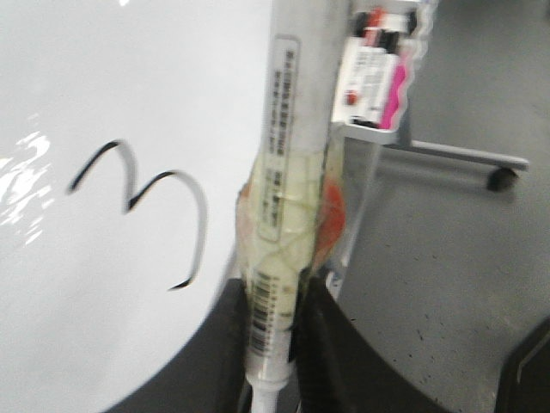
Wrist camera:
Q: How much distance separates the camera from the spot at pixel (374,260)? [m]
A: 1.118 m
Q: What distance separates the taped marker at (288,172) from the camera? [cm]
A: 8.2 cm
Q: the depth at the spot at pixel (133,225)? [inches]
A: 9.8 in
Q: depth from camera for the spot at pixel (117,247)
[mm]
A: 243 mm
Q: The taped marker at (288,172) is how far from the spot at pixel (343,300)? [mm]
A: 1063 mm
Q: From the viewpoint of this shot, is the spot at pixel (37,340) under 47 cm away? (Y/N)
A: Y
